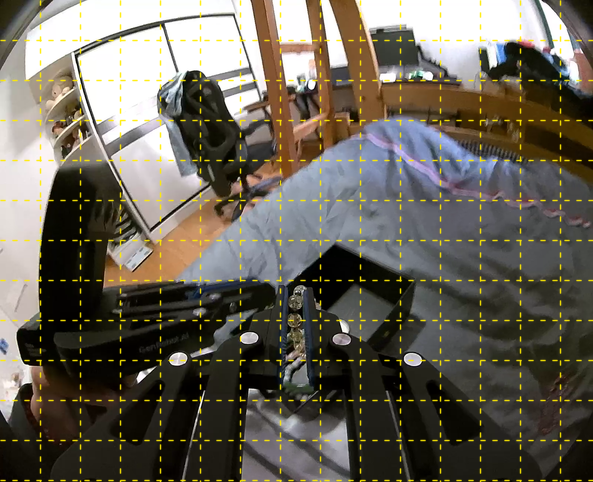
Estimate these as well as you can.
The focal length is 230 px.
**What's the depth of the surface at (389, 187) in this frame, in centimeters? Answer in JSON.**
{"result_cm": 37.6}

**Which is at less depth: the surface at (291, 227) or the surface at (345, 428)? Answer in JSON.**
{"result": "surface at (345, 428)"}

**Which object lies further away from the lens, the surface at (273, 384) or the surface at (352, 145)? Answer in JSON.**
{"result": "surface at (352, 145)"}

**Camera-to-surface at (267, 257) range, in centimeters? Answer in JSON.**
{"result_cm": 33.4}

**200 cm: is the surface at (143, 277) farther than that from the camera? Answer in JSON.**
{"result": false}

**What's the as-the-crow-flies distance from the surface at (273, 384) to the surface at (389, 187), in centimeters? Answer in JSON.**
{"result_cm": 38.2}

